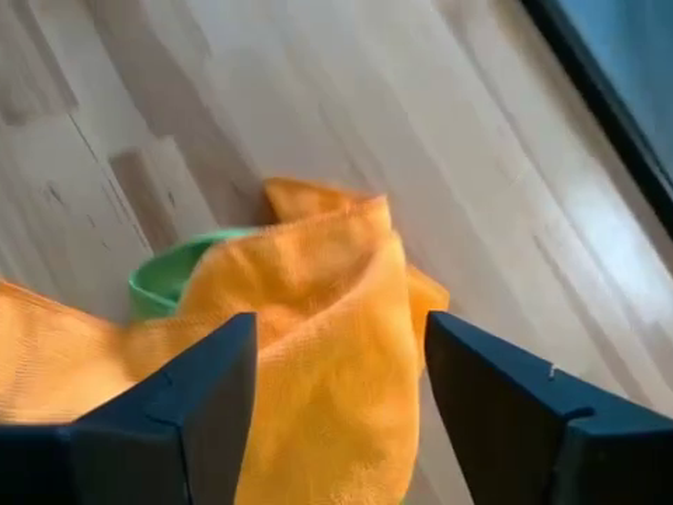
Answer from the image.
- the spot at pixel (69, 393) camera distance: 22.7 centimeters
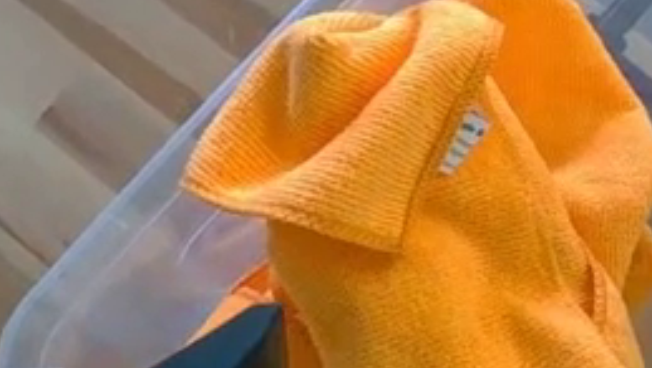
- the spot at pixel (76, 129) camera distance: 41.7 centimeters
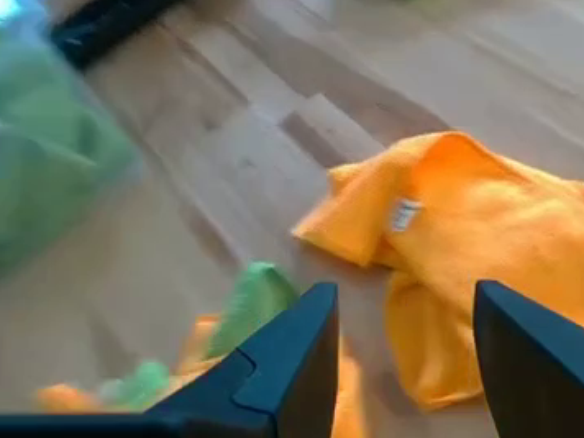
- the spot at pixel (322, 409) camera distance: 8.3 centimeters
